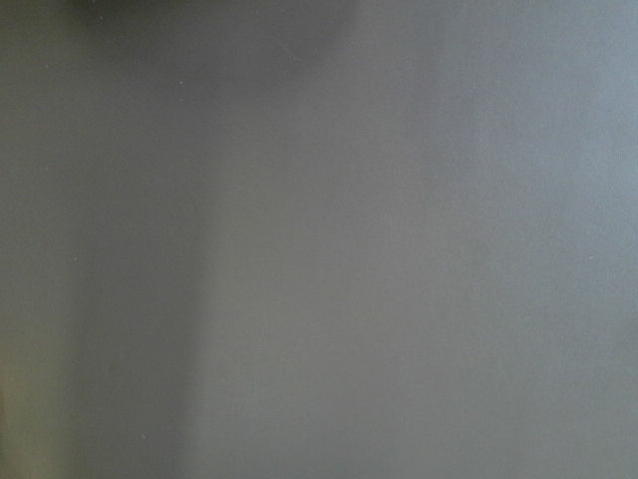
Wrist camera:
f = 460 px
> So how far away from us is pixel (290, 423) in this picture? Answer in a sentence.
Seen from the camera, pixel (290, 423) lies at a depth of 34 cm.
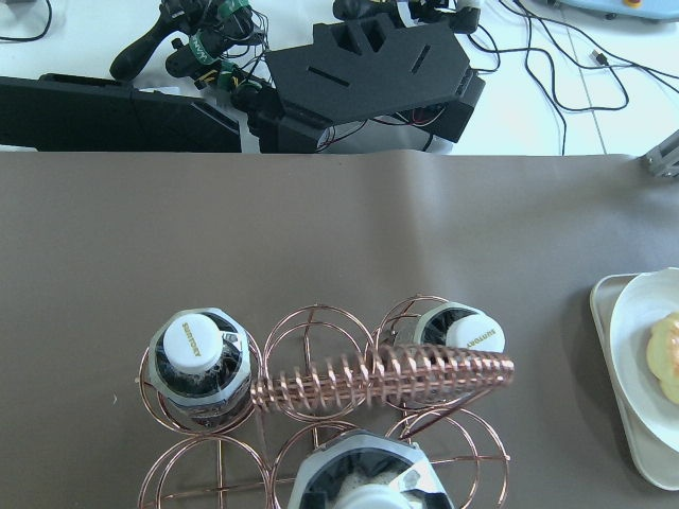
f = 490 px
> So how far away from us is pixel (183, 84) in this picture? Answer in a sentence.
Seen from the camera, pixel (183, 84) lies at a depth of 67 cm.
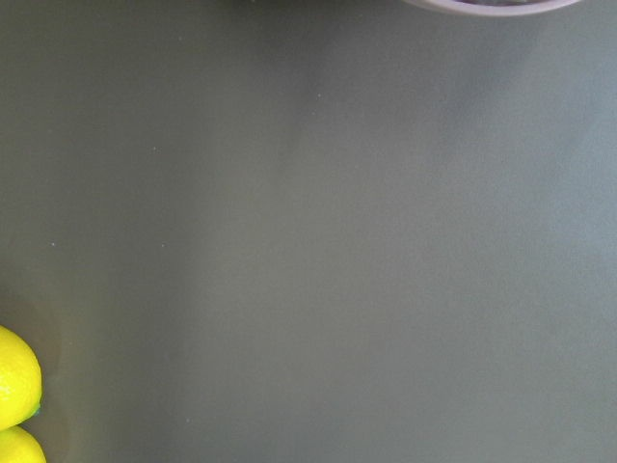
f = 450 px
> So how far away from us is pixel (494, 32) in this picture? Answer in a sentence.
Seen from the camera, pixel (494, 32) lies at a depth of 28 cm.
